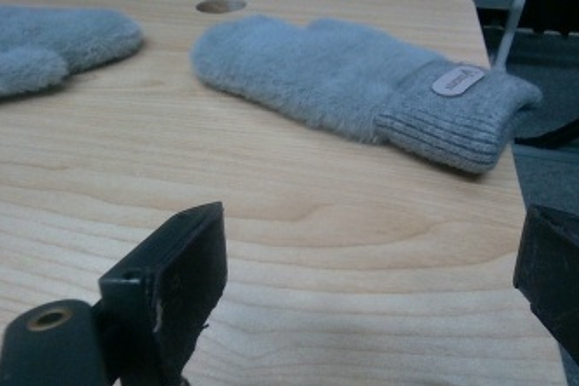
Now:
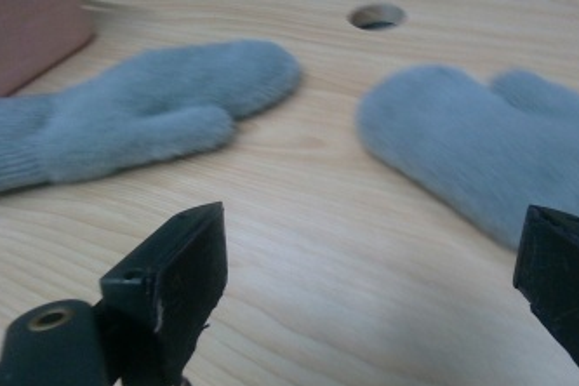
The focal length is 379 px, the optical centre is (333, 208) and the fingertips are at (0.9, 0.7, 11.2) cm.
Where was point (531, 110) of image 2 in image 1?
[332, 35]
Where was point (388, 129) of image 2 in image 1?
[214, 53]
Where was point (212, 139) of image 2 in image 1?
[43, 76]
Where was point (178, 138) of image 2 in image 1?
[0, 73]
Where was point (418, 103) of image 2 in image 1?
[240, 34]
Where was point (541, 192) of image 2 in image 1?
[332, 73]
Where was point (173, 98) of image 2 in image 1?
out of view
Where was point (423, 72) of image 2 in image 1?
[246, 18]
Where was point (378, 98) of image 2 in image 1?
[207, 35]
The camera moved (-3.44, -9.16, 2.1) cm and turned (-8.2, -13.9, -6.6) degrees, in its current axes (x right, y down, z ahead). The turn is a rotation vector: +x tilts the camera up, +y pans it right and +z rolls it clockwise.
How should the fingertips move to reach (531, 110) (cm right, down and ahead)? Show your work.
Match in image 1: (332, 35)
Lens distortion: small
Corrected for the turn = (332, 35) rotated by (8.2, 13.9, 6.6) degrees = (456, -37)
Shift in y = -37 − 110 = -147 px
Pixels from centre = -37 − 208 = -245 px
Depth = (focal length × move down − pixels from centre × move ahead) / shift = (379 × (-9.16) − (-245) × 2.1) / (-147) = (-3471.64 − (-514.5)) / (-147) = -2957.14 / (-147) = 20.1 cm
Right of the camera = (x − centre x) × depth / focal length = (531 − 333) × 20.1 / 379 = 10.5 cm
Down from the camera = (y − centre y) × depth / focal length = (110 − 208) × 20.1 / 379 = -5.2 cm
From the fingertips = (right, down, depth) − fingertips = (10.5, -5.2, 20.1) − (0.9, 0.7, 11.2) = (9.6, -5.9, 8.9) cm
Between the fingers? no
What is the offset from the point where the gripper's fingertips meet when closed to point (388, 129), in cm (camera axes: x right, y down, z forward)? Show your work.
Match in image 1: (214, 53)
Lens distortion: small
Corrected for the turn = (214, 53) rotated by (8.2, 13.9, 6.6) degrees = (327, -15)
Shift in y = -15 − 129 = -144 px
Pixels from centre = -15 − 208 = -223 px
Depth = (focal length × move down − pixels from centre × move ahead) / shift = (379 × (-9.16) − (-223) × 2.1) / (-144) = (-3471.64 − (-468.3)) / (-144) = -3003.34 / (-144) = 20.9 cm
Right of the camera = (x − centre x) × depth / focal length = (388 − 333) × 20.9 / 379 = 3.0 cm
Down from the camera = (y − centre y) × depth / focal length = (129 − 208) × 20.9 / 379 = -4.4 cm
From the fingertips = (right, down, depth) − fingertips = (3.0, -4.4, 20.9) − (0.9, 0.7, 11.2) = (2.1, -5.1, 9.7) cm
Between the fingers? no
